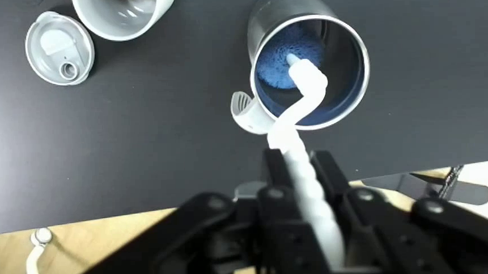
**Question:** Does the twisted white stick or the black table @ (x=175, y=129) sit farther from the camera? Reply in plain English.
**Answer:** The black table, by depth.

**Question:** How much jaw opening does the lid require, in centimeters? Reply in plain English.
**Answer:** About 9.0 centimetres, judging by the image.

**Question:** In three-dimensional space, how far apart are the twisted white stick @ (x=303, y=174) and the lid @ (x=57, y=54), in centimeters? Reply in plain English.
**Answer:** About 46.7 centimetres.

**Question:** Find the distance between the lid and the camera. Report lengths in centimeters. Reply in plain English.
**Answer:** It's about 53.3 centimetres away.

